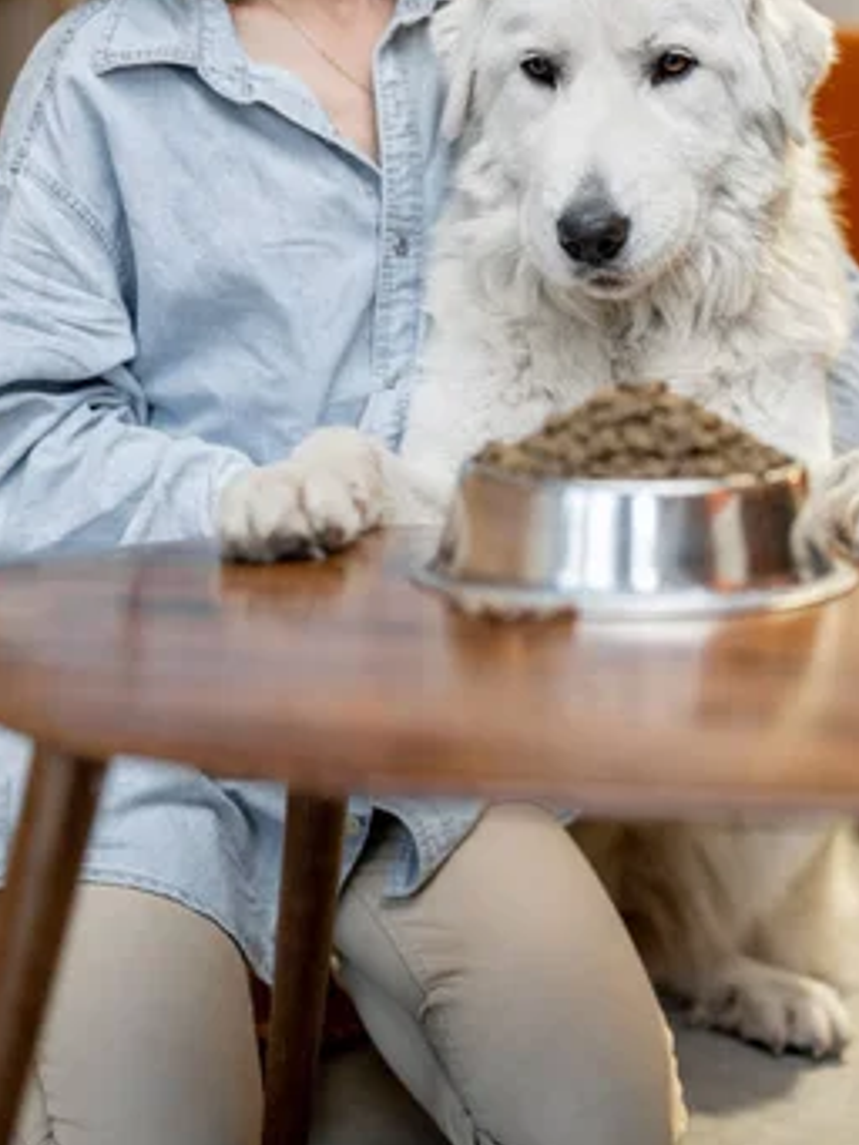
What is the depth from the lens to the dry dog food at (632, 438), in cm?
135.6
